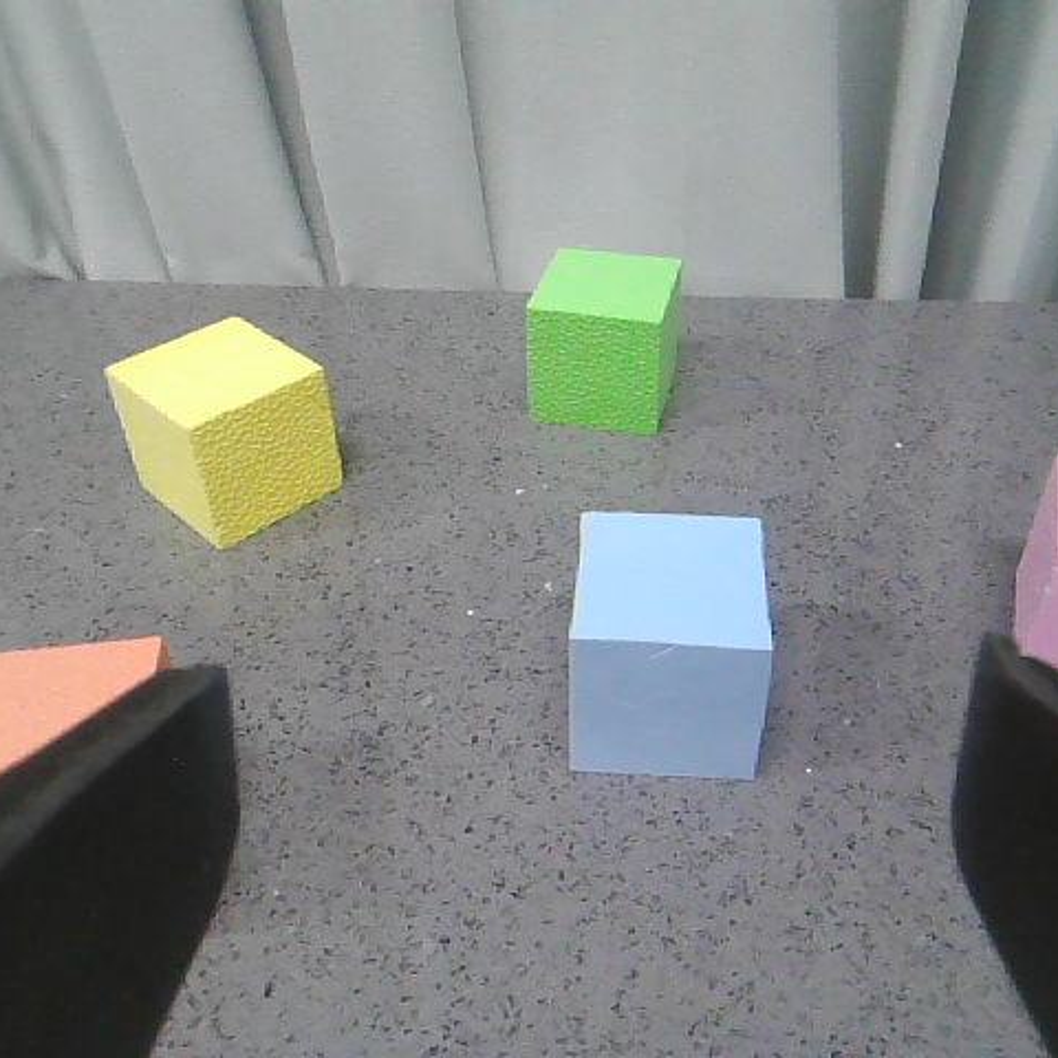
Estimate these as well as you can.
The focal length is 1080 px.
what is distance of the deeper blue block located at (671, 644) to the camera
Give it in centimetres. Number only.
31.2
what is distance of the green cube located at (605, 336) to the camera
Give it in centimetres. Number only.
47.1
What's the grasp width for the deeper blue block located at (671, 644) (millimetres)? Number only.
58
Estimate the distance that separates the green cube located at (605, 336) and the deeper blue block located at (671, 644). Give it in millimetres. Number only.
194
